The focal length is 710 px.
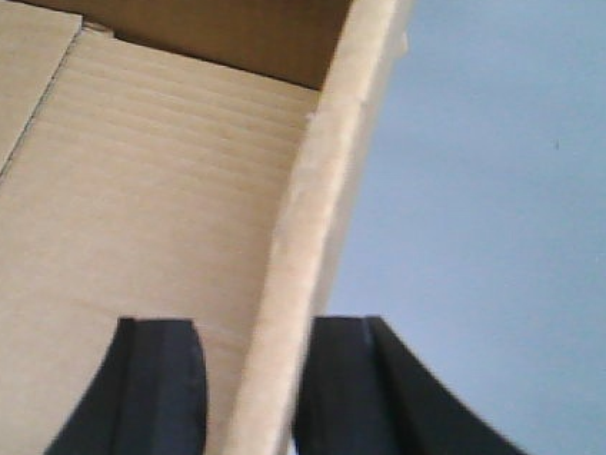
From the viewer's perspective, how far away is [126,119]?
31.8 centimetres

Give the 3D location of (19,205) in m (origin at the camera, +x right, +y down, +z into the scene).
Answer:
(-0.124, -0.009, 0.299)

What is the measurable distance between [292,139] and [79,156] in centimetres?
9.7

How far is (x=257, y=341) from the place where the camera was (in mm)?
91

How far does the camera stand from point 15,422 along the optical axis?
26.7 centimetres

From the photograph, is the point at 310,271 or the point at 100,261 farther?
the point at 100,261

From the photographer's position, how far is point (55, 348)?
28.0cm

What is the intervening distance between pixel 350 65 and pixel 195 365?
0.165 ft

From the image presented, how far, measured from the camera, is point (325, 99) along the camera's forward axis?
10.7 centimetres

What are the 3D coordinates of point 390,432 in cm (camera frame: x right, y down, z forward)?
(1.0, 2.4, 8.8)

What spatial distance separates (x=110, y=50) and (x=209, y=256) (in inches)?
4.61

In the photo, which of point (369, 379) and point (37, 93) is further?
point (37, 93)

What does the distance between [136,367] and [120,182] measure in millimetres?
225

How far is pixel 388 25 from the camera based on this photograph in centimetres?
11.1

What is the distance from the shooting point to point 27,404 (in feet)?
0.886

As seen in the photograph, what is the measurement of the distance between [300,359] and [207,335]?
7.78 inches

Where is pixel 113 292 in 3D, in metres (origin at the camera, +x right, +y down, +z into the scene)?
(-0.078, 0.027, 0.289)

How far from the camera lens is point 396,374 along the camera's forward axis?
0.304 ft

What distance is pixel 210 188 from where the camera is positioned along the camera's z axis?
30.9cm

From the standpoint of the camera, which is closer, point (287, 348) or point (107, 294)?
point (287, 348)
